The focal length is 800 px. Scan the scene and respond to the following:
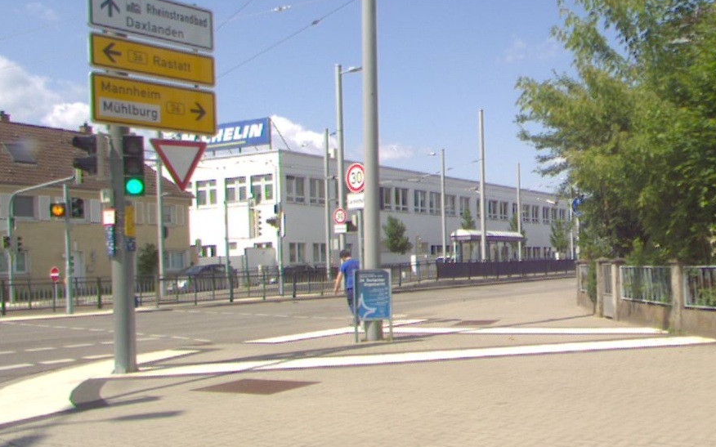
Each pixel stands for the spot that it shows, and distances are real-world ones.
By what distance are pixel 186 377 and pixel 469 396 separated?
4.40 meters

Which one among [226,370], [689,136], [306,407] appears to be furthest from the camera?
[226,370]

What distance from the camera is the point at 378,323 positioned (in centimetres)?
1465

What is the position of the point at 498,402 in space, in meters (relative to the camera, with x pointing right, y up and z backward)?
(1.37, -1.69, -7.71)

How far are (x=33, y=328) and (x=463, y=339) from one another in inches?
392

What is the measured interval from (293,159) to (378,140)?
171 ft

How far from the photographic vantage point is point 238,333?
18.0m

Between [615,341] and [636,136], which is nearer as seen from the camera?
[615,341]

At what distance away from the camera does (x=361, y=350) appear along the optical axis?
13067mm

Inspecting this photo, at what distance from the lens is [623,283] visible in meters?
15.6

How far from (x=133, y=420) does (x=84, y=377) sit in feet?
12.2

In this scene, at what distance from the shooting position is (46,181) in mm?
49468

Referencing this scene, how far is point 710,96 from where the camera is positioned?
34.3 feet

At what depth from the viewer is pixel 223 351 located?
45.2 feet

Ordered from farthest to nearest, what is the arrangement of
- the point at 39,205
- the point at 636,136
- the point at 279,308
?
the point at 39,205 > the point at 279,308 > the point at 636,136

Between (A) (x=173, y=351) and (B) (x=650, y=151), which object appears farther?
(A) (x=173, y=351)

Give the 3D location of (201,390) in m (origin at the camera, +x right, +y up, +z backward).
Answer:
(-1.76, -1.87, -9.79)

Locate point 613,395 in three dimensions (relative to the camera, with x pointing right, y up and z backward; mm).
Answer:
(2554, -1668, -7732)

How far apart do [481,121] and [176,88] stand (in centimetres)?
3112

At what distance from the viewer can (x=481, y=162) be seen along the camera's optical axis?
137 feet

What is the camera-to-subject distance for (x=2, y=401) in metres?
9.91

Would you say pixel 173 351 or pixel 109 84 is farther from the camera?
pixel 173 351

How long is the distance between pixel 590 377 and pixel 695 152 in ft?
13.5
